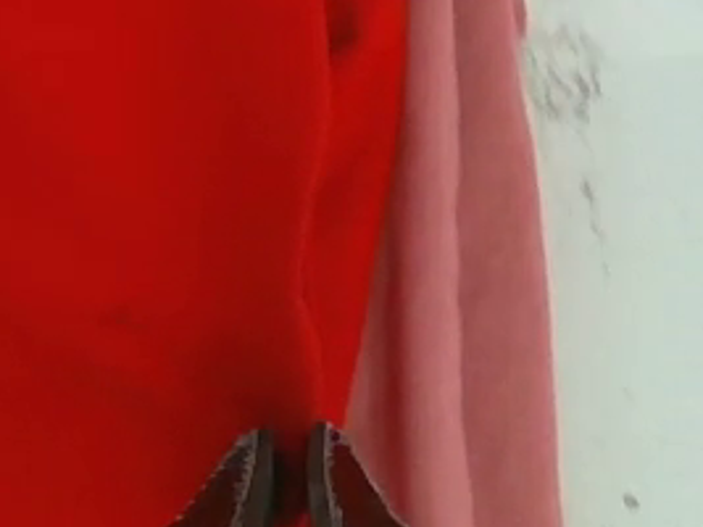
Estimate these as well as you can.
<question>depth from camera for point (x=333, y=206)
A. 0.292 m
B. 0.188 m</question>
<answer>B</answer>
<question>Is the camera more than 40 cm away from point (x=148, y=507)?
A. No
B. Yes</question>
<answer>A</answer>
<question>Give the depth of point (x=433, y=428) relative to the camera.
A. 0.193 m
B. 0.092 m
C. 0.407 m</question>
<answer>A</answer>
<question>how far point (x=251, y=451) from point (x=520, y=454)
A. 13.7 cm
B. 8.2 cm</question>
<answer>B</answer>
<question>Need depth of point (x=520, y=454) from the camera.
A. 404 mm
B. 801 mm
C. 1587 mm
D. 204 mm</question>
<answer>D</answer>
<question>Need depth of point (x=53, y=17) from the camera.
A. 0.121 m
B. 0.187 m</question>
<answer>B</answer>
